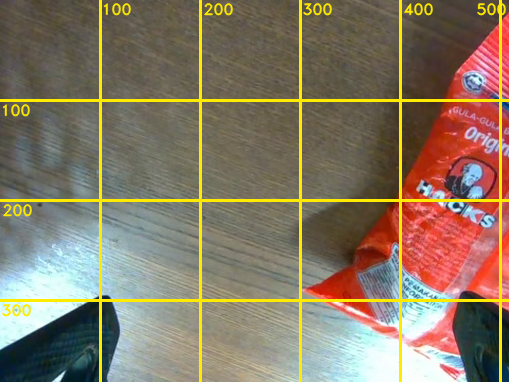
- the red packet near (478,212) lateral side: right
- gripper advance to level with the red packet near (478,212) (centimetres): 5.1
